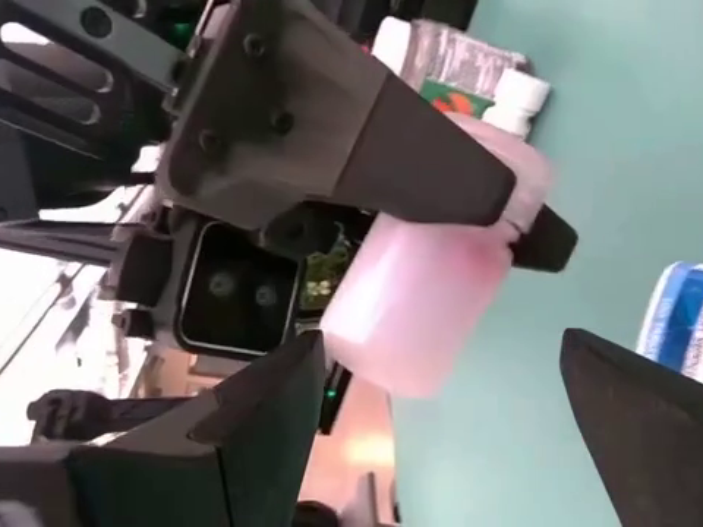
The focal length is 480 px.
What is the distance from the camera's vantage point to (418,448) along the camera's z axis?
40.8 cm

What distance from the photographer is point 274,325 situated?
0.566 ft

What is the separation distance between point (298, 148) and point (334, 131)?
0.010 m

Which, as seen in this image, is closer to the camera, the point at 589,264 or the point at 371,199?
the point at 371,199

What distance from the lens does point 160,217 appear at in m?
0.156

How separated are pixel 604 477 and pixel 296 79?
4.10 inches

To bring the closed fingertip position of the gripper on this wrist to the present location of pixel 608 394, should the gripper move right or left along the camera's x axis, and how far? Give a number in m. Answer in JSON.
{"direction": "right", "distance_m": 0.026}

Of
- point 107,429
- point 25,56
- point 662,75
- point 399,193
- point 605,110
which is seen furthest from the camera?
point 107,429

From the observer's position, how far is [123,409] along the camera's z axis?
27.04 inches

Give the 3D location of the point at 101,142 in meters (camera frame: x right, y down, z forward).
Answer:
(-0.065, -0.032, 0.130)

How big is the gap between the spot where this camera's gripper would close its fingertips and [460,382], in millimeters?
266

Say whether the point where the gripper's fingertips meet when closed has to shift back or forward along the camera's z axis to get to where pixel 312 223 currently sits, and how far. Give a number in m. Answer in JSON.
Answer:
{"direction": "forward", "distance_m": 0.055}

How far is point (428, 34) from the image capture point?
322 millimetres

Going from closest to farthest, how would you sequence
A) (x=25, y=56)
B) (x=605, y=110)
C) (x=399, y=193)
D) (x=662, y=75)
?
(x=399, y=193)
(x=25, y=56)
(x=662, y=75)
(x=605, y=110)

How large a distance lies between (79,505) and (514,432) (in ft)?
0.904

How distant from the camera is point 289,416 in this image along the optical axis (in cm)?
8.2

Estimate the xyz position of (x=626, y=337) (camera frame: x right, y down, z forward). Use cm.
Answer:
(12.5, 3.4, 20.3)

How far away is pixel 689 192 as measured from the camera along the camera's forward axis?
18.3 cm

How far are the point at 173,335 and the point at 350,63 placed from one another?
0.100 metres

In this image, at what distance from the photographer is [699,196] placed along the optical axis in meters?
0.178

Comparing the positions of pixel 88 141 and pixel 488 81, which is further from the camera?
pixel 488 81

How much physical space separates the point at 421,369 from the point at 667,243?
154 millimetres

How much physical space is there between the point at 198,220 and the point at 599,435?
127mm

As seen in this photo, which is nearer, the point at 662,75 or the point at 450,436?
the point at 662,75

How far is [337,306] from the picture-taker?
4.17 inches

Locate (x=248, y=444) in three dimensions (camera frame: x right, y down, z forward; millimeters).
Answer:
(-14, 25, 67)

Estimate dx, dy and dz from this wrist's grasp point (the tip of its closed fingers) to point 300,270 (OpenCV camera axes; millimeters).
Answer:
(-39, -17, 67)
